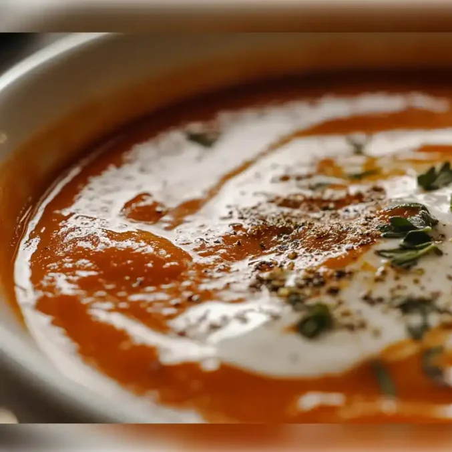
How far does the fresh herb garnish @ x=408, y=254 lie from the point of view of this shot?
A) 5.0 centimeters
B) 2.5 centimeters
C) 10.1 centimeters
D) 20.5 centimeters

D

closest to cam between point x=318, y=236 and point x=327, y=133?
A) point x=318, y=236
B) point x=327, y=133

A

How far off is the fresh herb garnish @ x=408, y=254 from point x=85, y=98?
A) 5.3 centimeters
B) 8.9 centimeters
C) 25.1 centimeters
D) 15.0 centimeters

B

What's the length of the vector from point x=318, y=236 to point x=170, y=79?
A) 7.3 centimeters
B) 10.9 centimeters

A

